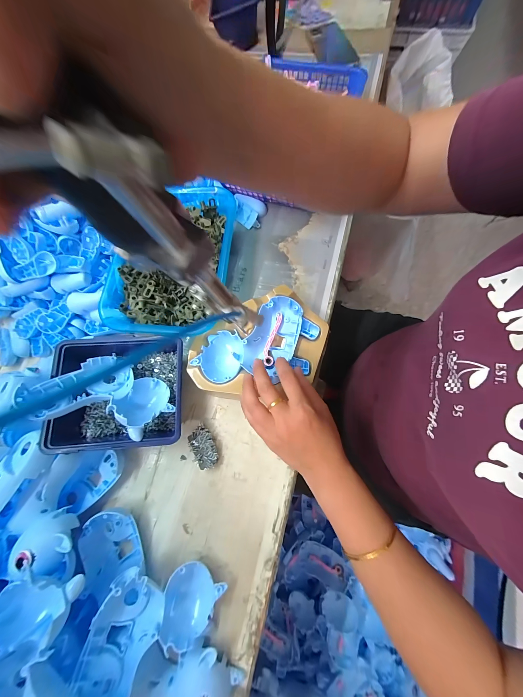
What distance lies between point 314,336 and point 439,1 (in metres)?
1.485

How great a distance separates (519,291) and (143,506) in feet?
1.508

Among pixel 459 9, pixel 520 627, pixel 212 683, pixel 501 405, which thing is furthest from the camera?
pixel 459 9

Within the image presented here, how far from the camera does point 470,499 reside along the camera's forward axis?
15.7 cm

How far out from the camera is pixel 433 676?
0.187 metres

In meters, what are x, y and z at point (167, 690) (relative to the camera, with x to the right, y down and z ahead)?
(-0.102, 0.374, 0.254)

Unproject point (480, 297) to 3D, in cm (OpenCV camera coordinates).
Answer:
(16.5, -3.8, 17.5)

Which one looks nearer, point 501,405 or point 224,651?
point 501,405

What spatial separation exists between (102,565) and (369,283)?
3.941ft

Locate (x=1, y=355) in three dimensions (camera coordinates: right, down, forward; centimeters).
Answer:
(-44.2, 1.3, 39.5)

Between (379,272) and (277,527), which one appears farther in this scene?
(379,272)

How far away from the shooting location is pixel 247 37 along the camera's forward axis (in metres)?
0.574

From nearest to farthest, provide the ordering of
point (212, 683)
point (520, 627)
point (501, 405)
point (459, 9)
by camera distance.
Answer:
point (501, 405) → point (520, 627) → point (212, 683) → point (459, 9)

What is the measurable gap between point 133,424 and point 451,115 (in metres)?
0.446

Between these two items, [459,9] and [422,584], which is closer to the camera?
[422,584]

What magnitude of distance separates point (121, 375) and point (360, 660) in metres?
0.775

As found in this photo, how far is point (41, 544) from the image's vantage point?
0.854 feet

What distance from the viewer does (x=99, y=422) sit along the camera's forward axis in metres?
0.325

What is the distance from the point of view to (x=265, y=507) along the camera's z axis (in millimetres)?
309

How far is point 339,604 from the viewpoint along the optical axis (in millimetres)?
503

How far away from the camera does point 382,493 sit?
0.338 meters

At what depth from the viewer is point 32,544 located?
0.851ft

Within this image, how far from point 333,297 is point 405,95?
112.8 centimetres
